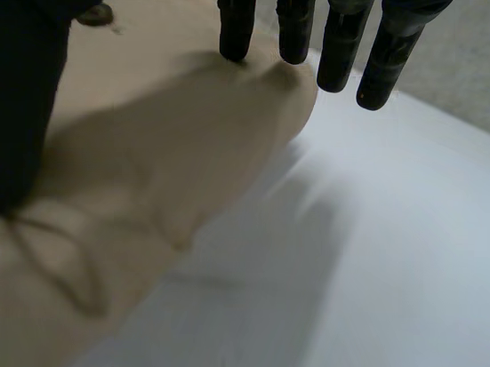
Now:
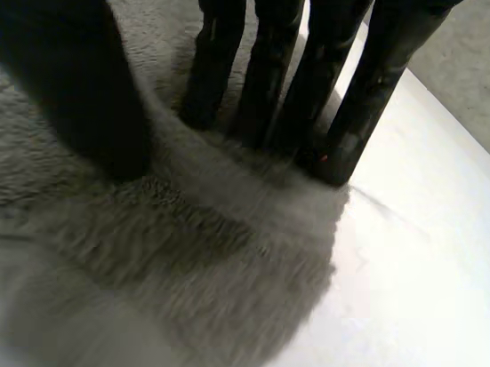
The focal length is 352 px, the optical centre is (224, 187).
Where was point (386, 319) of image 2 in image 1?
out of view
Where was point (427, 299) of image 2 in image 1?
out of view
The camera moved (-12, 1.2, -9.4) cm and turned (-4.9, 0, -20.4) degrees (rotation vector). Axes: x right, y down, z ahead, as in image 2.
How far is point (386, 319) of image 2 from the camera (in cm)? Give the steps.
In image 1: out of view, so can't triangulate
Estimated depth ≈ 17.4 cm
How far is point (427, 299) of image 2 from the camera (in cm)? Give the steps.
In image 1: out of view, so can't triangulate
Estimated depth ≈ 20.5 cm
